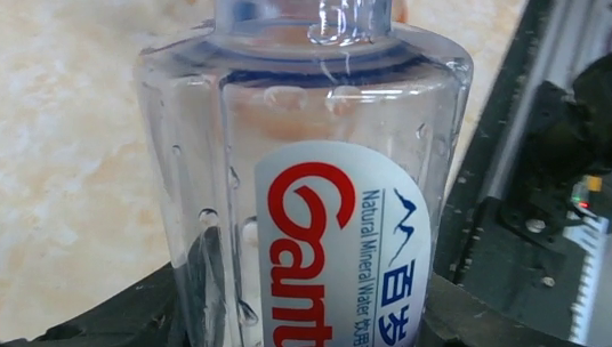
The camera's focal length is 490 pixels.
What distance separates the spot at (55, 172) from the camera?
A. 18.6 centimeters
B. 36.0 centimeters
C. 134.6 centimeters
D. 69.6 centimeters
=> B.
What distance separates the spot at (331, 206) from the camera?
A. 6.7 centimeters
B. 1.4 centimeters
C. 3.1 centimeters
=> A.
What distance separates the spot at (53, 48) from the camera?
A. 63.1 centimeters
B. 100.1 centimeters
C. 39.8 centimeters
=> C.
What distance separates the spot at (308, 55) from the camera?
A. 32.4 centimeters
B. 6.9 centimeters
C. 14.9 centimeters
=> B.
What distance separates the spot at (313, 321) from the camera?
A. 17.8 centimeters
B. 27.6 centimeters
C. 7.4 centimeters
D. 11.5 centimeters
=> C.
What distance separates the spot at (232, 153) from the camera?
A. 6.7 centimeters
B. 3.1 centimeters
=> A.
